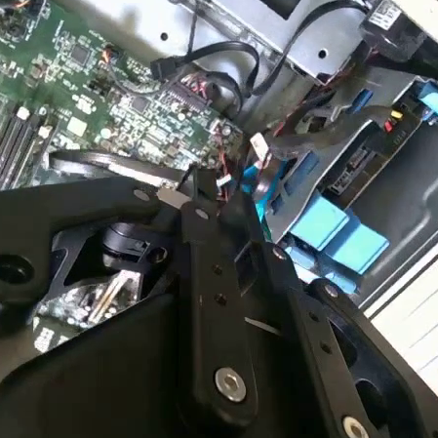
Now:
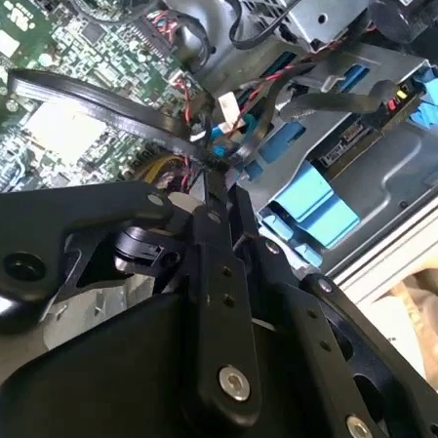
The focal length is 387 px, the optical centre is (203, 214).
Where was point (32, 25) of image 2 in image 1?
[94, 108]
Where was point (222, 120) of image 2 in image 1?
[256, 159]
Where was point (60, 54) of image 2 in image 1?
[118, 126]
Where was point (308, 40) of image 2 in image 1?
[313, 75]
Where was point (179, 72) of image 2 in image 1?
[217, 122]
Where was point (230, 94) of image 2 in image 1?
[258, 134]
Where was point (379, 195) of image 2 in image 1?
[419, 213]
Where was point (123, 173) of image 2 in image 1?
hidden
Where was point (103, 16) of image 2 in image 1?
[146, 89]
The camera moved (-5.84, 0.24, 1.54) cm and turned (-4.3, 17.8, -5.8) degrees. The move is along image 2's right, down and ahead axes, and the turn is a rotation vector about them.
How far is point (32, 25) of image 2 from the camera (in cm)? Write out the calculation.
In image 1: (94, 108)
Lens distortion: small
With the camera's turn undone = (94, 108) rotated by (4.3, -17.8, 5.8) degrees = (-43, 38)
Shift in x = -43 − 32 = -75 px
Pixels from centre = -43 − 203 = -246 px
Depth = (focal length × move right − pixels from centre × move ahead) / shift = (387 × (-5.84) − (-246) × 1.54) / (-75) = (-2260.08 − (-378.84)) / (-75) = -1881.24 / (-75) = 25.1 cm
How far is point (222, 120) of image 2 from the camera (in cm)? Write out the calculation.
In image 1: (256, 159)
Lens distortion: small
With the camera's turn undone = (256, 159) rotated by (4.3, -17.8, 5.8) degrees = (142, 128)
Shift in x = 142 − 222 = -80 px
Pixels from centre = 142 − 203 = -61 px
Depth = (focal length × move right − pixels from centre × move ahead) / shift = (387 × (-5.84) − (-61) × 1.54) / (-80) = (-2260.08 − (-93.94)) / (-80) = -2166.14 / (-80) = 27.1 cm
